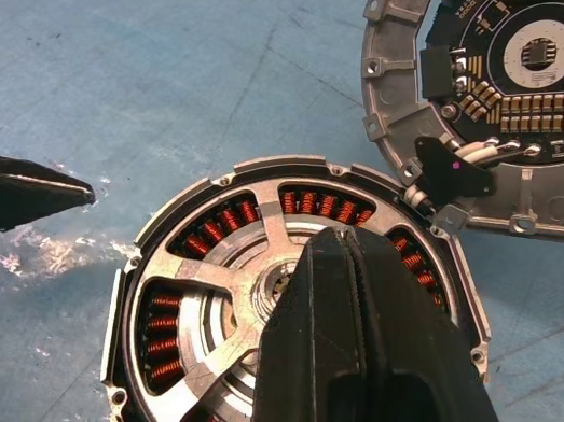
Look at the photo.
Q1. Can you tell how far point (93,144) is from the camera? (Unit: meters)
A1. Around 0.180 metres.

Q2. Can you tell how far point (510,69) is from the camera? (Unit: meters)
A2. Around 0.103 metres.

Q3. Can you tell how far point (477,315) is from the camera? (Unit: meters)
A3. Around 0.102 metres.

Q4. Can you tell how far point (52,286) is from the camera? (Unit: meters)
A4. Around 0.148 metres.

Q5. Can you tell how far point (163,379) is from the camera? (Unit: meters)
A5. Around 0.104 metres.

Q6. Can you tell how far point (501,25) is from the camera? (Unit: meters)
A6. Around 0.103 metres.

Q7. What distance separates point (287,24) from the camera? (Unit: meters)
A7. Looks like 0.216 metres.

